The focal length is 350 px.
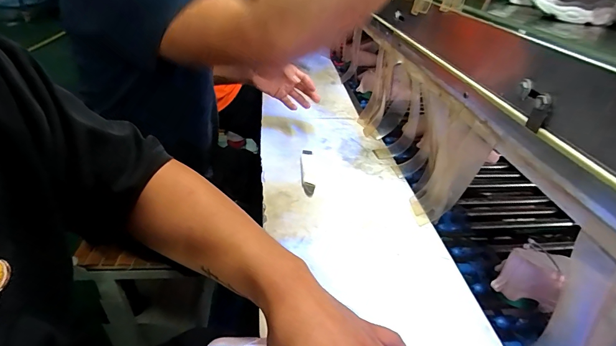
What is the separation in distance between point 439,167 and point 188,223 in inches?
17.32

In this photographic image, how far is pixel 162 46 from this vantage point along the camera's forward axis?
18.84 inches

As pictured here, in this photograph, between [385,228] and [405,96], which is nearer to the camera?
[385,228]

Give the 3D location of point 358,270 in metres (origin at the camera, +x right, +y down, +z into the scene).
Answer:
(0.076, 0.146, 0.528)

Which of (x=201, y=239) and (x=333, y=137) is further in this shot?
(x=333, y=137)

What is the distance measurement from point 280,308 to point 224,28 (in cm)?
32.2

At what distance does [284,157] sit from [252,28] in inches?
16.08

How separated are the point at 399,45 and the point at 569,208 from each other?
0.557 m

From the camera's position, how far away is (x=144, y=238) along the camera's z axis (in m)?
0.383

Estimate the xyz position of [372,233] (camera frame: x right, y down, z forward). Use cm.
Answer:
(10.8, 10.2, 59.3)

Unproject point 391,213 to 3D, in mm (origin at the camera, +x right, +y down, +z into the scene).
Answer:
(150, 72, 635)

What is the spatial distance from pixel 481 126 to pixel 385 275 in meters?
0.255

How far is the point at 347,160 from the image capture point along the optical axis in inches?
31.43

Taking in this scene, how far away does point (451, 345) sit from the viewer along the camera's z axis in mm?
429

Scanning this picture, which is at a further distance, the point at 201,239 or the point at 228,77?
the point at 228,77

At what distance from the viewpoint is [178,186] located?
0.370 m

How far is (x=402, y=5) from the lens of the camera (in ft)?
2.641

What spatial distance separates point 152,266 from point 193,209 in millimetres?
566

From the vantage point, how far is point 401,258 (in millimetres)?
548

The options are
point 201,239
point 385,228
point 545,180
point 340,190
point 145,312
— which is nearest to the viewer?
point 201,239

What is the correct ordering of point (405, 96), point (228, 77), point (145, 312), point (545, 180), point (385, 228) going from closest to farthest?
point (545, 180)
point (385, 228)
point (228, 77)
point (145, 312)
point (405, 96)

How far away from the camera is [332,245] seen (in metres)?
0.565

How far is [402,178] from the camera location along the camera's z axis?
0.736 m
